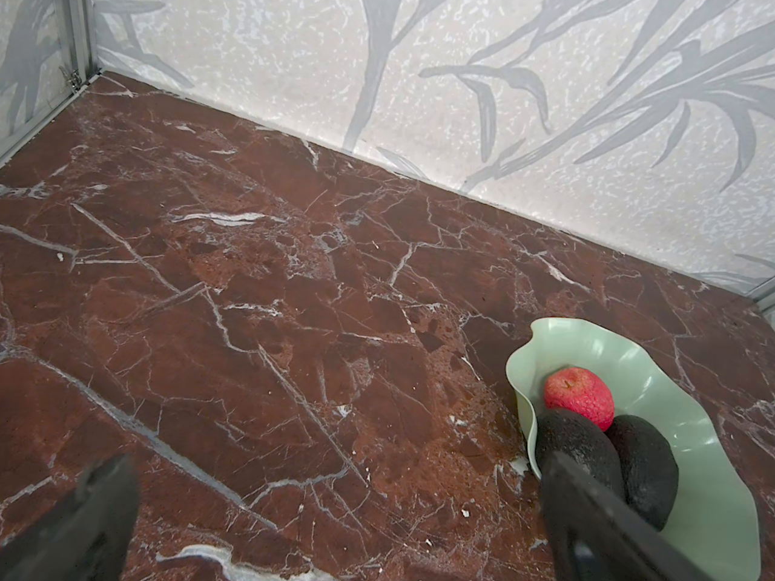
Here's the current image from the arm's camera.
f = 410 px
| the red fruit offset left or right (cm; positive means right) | 23 |
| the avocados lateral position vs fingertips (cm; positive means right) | 20 |
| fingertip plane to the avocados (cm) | 17 |
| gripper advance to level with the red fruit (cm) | 22 |
